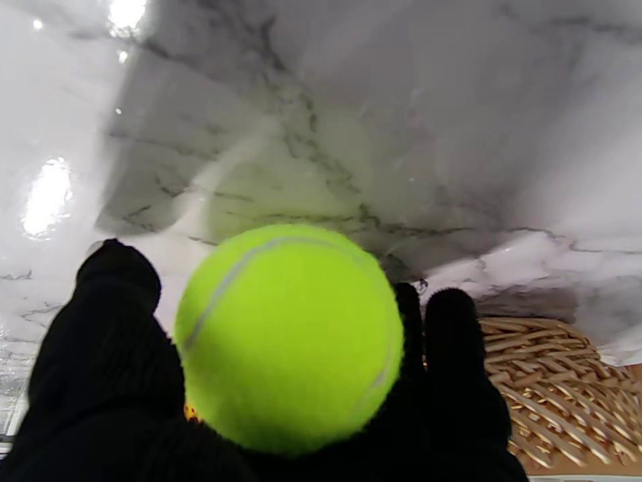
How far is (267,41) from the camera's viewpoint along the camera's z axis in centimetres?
6.5

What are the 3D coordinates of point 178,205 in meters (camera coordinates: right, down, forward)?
(-0.041, -0.010, 0.103)

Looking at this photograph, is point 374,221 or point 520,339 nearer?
point 374,221

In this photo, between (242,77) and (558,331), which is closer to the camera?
(242,77)

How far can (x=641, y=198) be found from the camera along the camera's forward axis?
0.117 meters

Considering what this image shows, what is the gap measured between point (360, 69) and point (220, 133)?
0.108 feet

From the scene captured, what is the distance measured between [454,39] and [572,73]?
27 millimetres

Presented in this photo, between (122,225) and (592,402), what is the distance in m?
0.213

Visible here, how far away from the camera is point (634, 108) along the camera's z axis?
0.086 meters

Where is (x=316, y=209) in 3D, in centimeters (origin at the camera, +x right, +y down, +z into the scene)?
(-0.2, -0.9, 11.0)

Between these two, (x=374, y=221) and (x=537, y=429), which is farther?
(x=537, y=429)

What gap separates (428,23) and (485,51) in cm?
1.3

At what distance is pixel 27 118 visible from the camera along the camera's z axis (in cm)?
7.4

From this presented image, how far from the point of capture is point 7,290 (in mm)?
142

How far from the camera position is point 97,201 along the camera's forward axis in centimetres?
9.8

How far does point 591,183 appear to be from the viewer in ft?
0.355

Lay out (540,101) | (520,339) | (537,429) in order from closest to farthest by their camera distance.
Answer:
(540,101) → (537,429) → (520,339)

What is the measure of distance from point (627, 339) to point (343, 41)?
315mm

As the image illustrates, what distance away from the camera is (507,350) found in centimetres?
18.8

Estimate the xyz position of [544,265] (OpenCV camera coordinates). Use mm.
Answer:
(90, 10, 154)

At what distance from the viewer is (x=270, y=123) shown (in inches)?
3.19

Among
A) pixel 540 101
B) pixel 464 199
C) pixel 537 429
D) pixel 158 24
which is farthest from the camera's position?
pixel 537 429

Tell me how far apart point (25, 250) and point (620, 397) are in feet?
0.867
